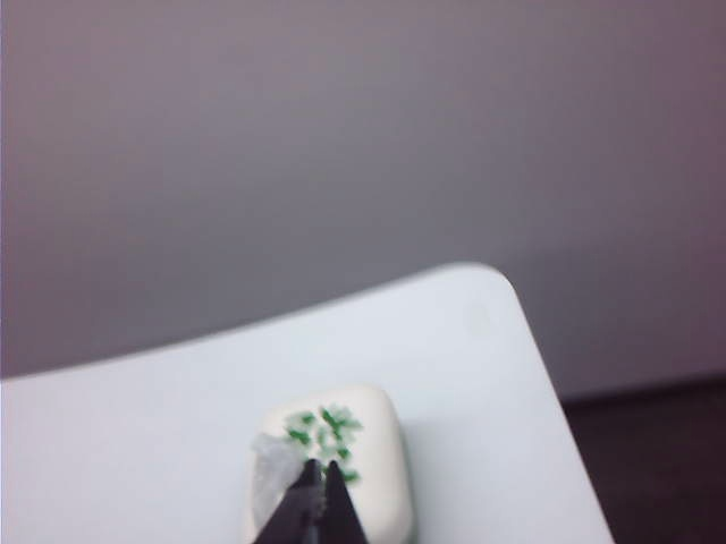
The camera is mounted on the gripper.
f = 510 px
Operator: The spot at (639, 256) and the mahjong at (369, 455): which one is nearer to the camera?
Options: the spot at (639, 256) | the mahjong at (369, 455)
Robot: the mahjong at (369, 455)
Operator: Which one is closer to the lens, the spot at (244, 53) or the spot at (77, 315), in this image?
Options: the spot at (77, 315) | the spot at (244, 53)
Robot: the spot at (244, 53)
Operator: When you look at this picture and think about how far things are from the camera, which would you say is nearer, the spot at (472, 345) or the spot at (127, 328)?
Options: the spot at (127, 328) | the spot at (472, 345)
Robot: the spot at (472, 345)
